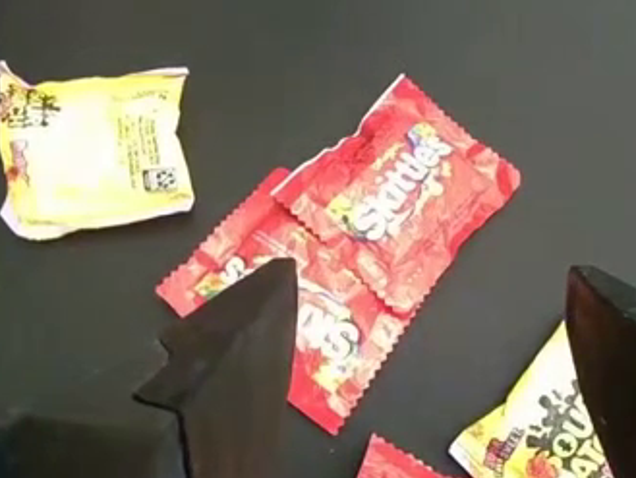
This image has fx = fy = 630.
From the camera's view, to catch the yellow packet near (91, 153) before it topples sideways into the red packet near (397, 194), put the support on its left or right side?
right
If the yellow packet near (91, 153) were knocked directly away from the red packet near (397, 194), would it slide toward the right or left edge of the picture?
left
